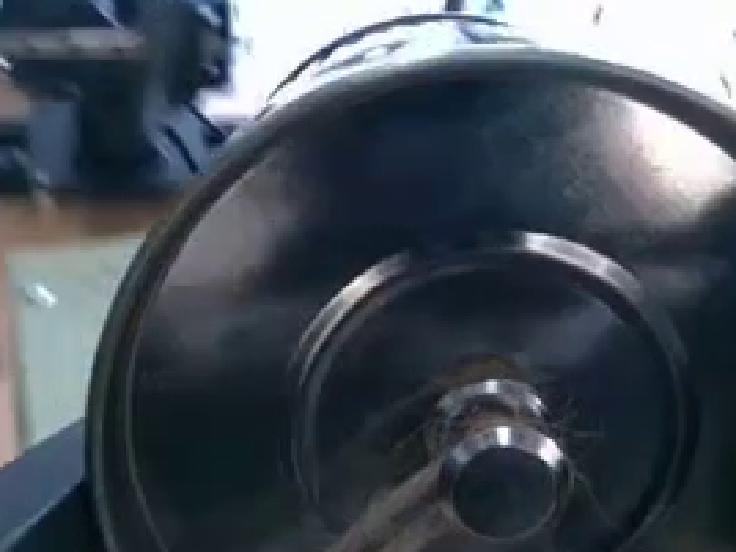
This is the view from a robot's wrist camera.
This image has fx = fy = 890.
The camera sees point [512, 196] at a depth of 8 cm.
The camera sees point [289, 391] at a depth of 8 cm.
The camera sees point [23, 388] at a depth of 32 cm.
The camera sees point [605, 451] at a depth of 8 cm.
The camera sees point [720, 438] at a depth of 8 cm.
